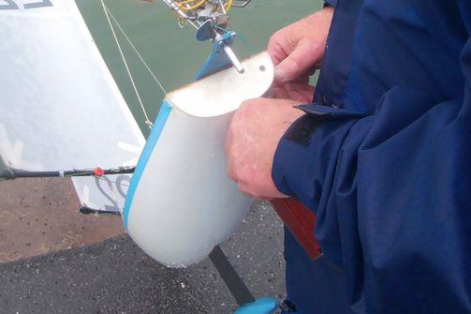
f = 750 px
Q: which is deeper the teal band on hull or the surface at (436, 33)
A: teal band on hull
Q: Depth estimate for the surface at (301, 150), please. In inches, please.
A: 29.4
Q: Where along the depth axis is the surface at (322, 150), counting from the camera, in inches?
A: 28.6
